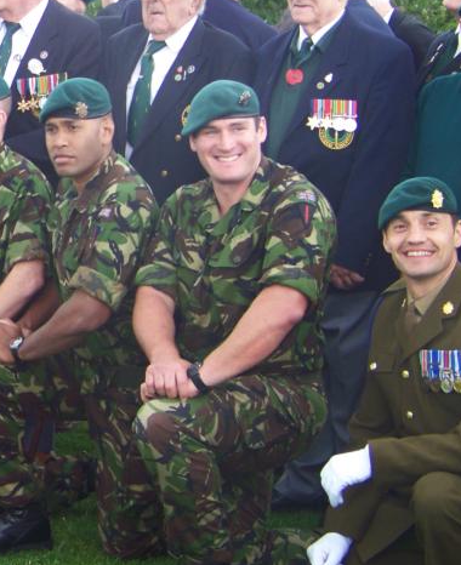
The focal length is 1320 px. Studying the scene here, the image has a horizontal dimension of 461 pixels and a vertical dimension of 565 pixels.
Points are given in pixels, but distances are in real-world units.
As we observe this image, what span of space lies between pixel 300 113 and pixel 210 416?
145cm

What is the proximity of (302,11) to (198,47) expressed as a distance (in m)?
0.50

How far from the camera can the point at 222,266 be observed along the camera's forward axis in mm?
4441

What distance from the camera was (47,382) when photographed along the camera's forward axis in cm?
486

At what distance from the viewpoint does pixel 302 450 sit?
442 centimetres

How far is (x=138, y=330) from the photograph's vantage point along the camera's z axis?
14.7 feet

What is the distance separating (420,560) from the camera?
4028 millimetres

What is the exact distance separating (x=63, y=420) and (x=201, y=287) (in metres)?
0.92

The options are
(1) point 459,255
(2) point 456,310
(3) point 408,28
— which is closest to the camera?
(2) point 456,310

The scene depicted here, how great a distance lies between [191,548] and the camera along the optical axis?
416 centimetres

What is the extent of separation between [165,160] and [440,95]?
3.81ft

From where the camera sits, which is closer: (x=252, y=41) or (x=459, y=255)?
(x=459, y=255)

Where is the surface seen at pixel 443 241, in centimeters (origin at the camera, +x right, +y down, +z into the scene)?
(65, -12, 402)

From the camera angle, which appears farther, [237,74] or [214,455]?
[237,74]

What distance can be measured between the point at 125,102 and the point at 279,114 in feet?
2.30

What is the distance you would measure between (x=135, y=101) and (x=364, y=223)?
3.83 feet

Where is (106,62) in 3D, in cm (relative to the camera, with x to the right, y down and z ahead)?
(-54, -95, 567)

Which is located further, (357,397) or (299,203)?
(357,397)

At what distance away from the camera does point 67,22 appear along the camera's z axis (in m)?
5.60

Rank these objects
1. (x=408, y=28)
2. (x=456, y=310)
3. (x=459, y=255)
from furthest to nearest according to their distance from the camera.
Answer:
(x=408, y=28) > (x=459, y=255) > (x=456, y=310)

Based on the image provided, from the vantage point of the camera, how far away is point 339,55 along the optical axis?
16.7ft

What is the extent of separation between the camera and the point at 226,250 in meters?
4.44

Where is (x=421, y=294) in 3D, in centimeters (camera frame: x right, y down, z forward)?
(59, 4, 409)
